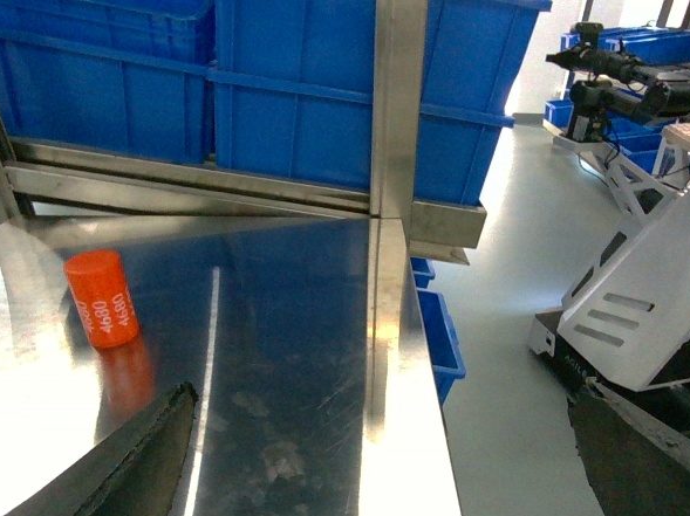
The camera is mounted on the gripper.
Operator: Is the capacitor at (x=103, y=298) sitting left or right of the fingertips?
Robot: Left
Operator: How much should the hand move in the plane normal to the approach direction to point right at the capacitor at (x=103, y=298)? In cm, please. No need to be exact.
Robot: Left: 22 centimetres; down: 15 centimetres
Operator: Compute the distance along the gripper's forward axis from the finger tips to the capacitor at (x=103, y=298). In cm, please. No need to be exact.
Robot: 28 centimetres
